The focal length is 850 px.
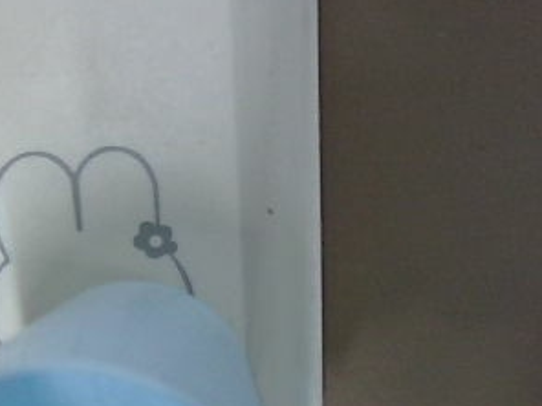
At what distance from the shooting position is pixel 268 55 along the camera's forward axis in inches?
8.83

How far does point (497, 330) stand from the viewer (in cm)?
24.8

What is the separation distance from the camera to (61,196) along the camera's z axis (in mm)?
230

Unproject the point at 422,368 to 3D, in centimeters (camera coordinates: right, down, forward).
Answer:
(4.4, 4.9, 25.0)

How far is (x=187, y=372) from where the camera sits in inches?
6.84

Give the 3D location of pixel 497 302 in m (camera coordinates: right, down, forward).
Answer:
(0.065, 0.029, 0.246)

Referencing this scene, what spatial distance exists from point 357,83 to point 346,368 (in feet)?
0.273

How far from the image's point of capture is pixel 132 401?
22.1cm

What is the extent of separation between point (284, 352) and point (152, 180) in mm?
62

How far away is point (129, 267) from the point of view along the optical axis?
0.236 meters

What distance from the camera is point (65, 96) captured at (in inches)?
8.82

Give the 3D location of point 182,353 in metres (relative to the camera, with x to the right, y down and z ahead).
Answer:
(-0.020, 0.033, 0.185)

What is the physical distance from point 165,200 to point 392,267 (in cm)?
6.7

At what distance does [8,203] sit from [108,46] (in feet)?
0.169

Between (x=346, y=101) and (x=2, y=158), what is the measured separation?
9.5 cm

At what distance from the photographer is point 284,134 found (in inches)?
9.01

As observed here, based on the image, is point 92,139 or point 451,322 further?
point 451,322

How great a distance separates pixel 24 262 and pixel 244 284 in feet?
0.203

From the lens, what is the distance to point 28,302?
23.7 cm
